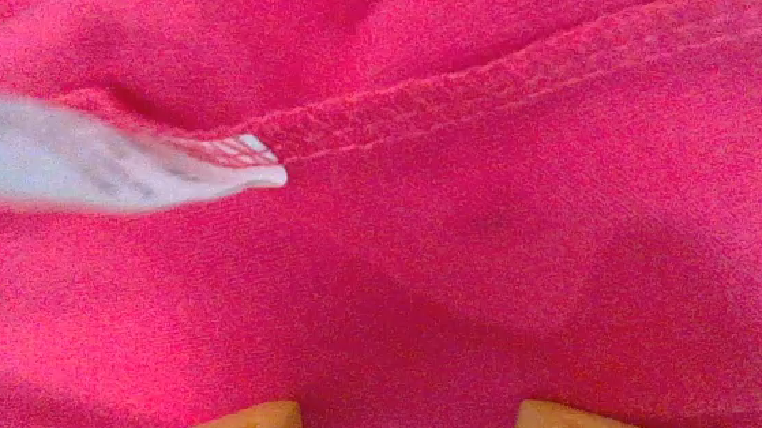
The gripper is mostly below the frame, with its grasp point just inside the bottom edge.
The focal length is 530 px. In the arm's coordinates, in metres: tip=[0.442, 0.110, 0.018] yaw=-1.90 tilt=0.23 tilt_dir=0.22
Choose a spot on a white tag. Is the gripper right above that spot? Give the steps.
White tag: pixel (120, 161)
Spot straight below the gripper: (412, 425)
Error right in the image ≈ -0.047 m
Error up in the image ≈ 0.046 m
Image right, in the arm's axes = (cos(yaw), sin(yaw)) = (cos(-1.90), sin(-1.90)) = (-0.323, -0.946)
Image up, in the arm's axes = (-sin(yaw), cos(yaw)) = (0.946, -0.323)
Move = error right · image right + error up · image up = -0.047 · (-0.323, -0.946) + 0.046 · (0.946, -0.323) = (0.059, 0.030) m
Goal = tip + move = (0.442, 0.110) + (0.059, 0.030) = (0.501, 0.140) m
Length of the move = √(0.059² + 0.030²) = 0.066 m
Lined up (within 0.02 m)? 0.066 ≥ 0.02, so no
